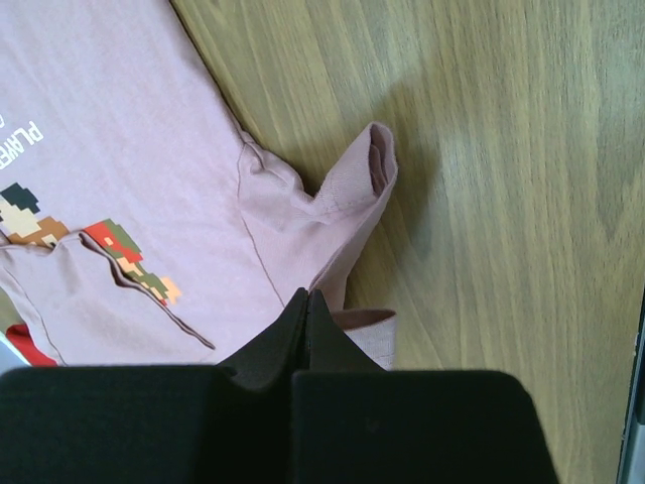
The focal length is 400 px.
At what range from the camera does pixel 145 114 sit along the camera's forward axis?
0.240 meters

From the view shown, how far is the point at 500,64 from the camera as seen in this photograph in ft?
0.548

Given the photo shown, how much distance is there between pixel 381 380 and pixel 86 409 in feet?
0.079

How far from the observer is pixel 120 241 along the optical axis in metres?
0.323

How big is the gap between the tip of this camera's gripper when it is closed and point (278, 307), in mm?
160

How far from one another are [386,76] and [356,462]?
185 millimetres

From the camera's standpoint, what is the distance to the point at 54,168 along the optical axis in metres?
0.296

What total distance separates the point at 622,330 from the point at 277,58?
0.790 ft

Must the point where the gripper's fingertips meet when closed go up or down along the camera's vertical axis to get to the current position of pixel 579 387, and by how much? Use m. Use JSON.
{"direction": "down", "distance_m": 0.074}

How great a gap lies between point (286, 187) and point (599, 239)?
0.539ft

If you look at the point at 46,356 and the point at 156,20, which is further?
the point at 46,356

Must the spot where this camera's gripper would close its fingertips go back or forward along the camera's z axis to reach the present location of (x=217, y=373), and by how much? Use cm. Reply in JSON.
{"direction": "back", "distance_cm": 11.1}

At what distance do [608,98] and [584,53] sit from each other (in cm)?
2.2

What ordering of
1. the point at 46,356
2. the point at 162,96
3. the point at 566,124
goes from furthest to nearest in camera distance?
1. the point at 46,356
2. the point at 162,96
3. the point at 566,124

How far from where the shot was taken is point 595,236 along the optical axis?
197 millimetres

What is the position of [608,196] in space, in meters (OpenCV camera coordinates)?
(0.133, -0.024, 0.184)

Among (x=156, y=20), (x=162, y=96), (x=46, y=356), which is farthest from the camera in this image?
(x=46, y=356)

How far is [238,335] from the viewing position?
34.4cm

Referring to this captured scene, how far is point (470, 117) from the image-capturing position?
0.602 feet

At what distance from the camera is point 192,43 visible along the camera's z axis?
20.6cm

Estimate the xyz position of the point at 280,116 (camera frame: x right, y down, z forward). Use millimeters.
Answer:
(-24, -71, 214)

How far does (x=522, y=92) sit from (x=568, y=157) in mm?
38

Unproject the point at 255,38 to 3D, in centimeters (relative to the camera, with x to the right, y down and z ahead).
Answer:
(-3.5, -10.3, 19.4)

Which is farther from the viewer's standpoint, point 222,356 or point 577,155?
point 222,356

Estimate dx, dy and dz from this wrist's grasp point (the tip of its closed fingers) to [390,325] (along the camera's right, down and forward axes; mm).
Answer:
(36, 16, 28)

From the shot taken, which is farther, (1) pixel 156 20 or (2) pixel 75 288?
(2) pixel 75 288

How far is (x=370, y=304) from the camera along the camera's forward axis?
27.4cm
